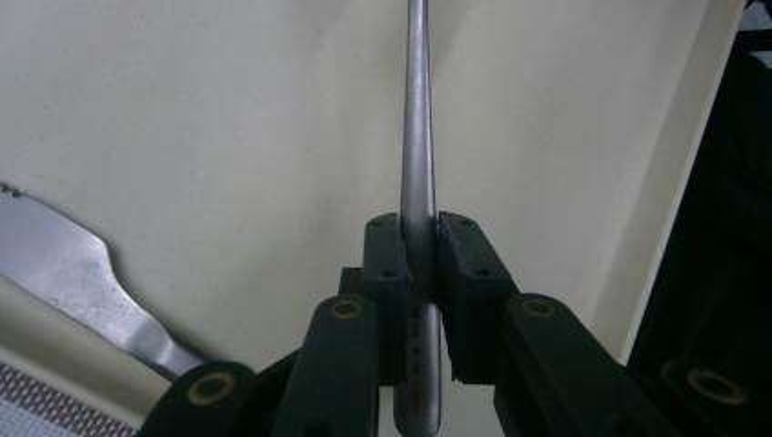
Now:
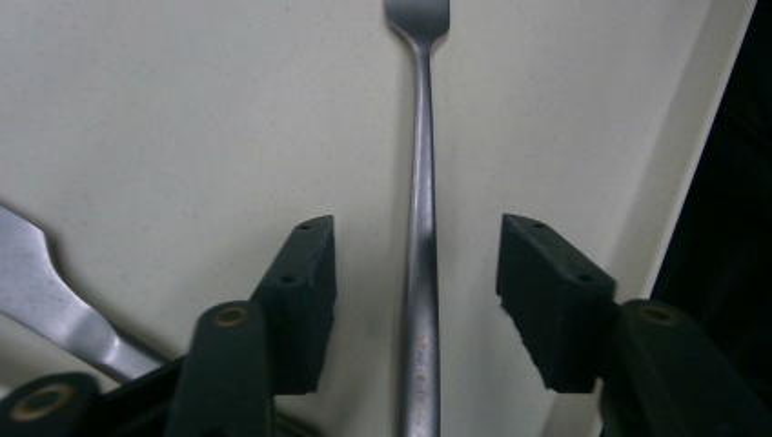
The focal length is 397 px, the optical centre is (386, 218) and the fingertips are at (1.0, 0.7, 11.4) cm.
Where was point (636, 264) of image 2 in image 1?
[632, 280]
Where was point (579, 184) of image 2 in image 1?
[579, 208]
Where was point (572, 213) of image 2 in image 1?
[573, 234]
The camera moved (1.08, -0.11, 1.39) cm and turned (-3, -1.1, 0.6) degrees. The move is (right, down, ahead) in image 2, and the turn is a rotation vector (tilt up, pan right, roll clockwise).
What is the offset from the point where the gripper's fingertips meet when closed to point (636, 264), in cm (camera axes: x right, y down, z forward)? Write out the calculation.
Match in image 1: (632, 280)
Lens distortion: small
With the camera's turn undone = (632, 280) rotated by (3, 1.1, -0.6) degrees = (642, 257)
Shift in y = 257 - 264 = -7 px, too small to triangulate
Estimated depth ≈ 13.3 cm
Right of the camera = (x - centre x) * depth / focal length = (636 - 386) * 13.3 / 397 = 8.4 cm
Down from the camera = (y - centre y) * depth / focal length = (264 - 218) * 13.3 / 397 = 1.5 cm
From the fingertips = (right, down, depth) - fingertips = (8.4, 1.5, 13.3) - (1.0, 0.7, 11.4) = (7.4, 0.8, 1.9) cm
Is that point where the fingertips would close? no
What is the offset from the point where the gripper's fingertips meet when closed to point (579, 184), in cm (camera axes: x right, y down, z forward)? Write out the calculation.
Match in image 1: (579, 208)
Lens distortion: small
With the camera's turn undone = (579, 208) rotated by (3, 1.1, -0.6) degrees = (589, 185)
Shift in x = 589 - 579 = 10 px
Pixels from centre = 589 - 386 = 203 px
Depth = (focal length * move right - pixels from centre * move ahead) / shift = (397 * 1.08 - 203 * 1.39) / 10 = (428.76 - 282.17) / 10 = 146.59 / 10 = 14.7 cm
Right of the camera = (x - centre x) * depth / focal length = (579 - 386) * 14.7 / 397 = 7.1 cm
Down from the camera = (y - centre y) * depth / focal length = (184 - 218) * 14.7 / 397 = -1.3 cm
From the fingertips = (right, down, depth) - fingertips = (7.1, -1.3, 14.7) - (1.0, 0.7, 11.4) = (6.1, -2.0, 3.3) cm
Is that point where the fingertips would close? no
